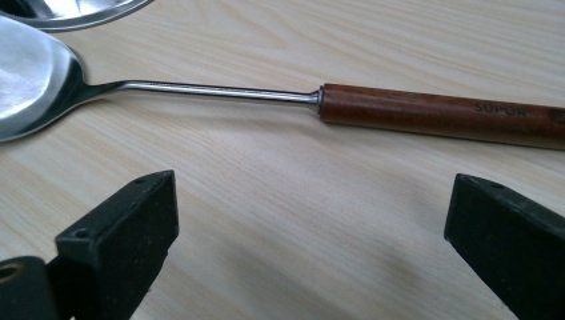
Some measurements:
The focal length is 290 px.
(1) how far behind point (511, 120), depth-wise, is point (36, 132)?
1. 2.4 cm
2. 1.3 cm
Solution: 1
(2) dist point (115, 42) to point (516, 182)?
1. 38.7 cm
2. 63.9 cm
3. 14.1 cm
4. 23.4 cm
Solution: 4
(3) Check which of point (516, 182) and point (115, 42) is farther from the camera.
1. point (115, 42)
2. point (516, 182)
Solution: 1
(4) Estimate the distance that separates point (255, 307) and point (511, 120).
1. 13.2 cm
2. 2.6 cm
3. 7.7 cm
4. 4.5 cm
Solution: 1
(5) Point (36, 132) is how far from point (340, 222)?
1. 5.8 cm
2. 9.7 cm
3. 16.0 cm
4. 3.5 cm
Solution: 3
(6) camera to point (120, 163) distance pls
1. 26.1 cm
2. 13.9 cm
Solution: 2
